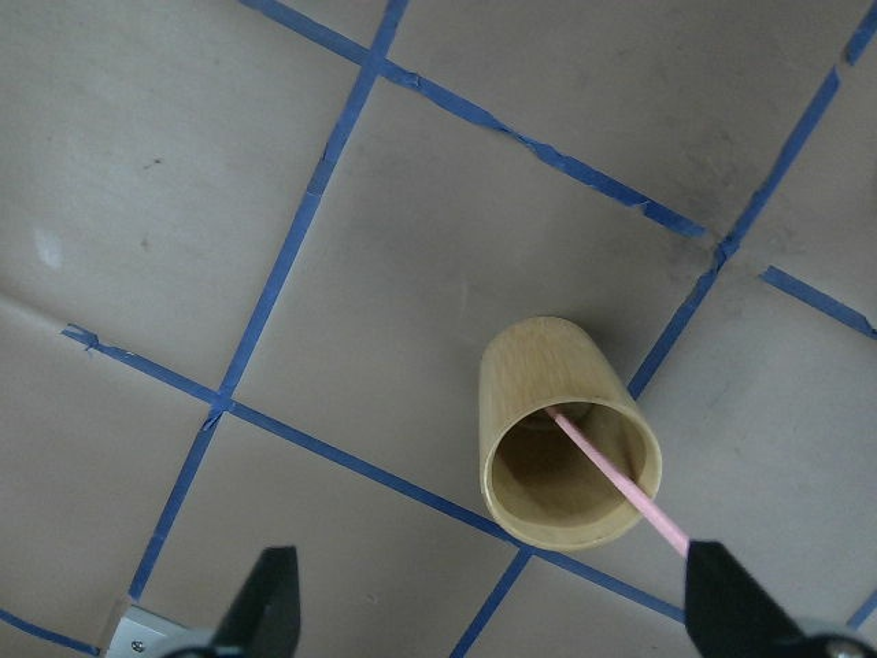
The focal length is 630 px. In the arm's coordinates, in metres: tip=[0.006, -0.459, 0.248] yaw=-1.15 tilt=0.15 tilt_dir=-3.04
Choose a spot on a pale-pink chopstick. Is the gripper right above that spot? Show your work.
Pale-pink chopstick: at (625, 485)
Where the gripper would land: (478, 326)
Offset right in the image ≈ 0.068 m
Offset up in the image ≈ -0.049 m
Image right, in the arm's axes = (cos(yaw), sin(yaw)) = (cos(-1.15), sin(-1.15)) = (0.408, -0.913)
Image up, in the arm's axes = (-sin(yaw), cos(yaw)) = (0.913, 0.408)
Move = offset right * image right + offset up * image up = 0.068 * (0.408, -0.913) + (-0.049) * (0.913, 0.408) = (-0.017, -0.082) m
New position = tip + move = (0.006, -0.459) + (-0.017, -0.082) = (-0.011, -0.541) m
Distance to move = sqrt((-0.017)^2 + (-0.082)^2) = 0.084 m
Lined up (within 0.02 m)? 0.084 >= 0.02, so no
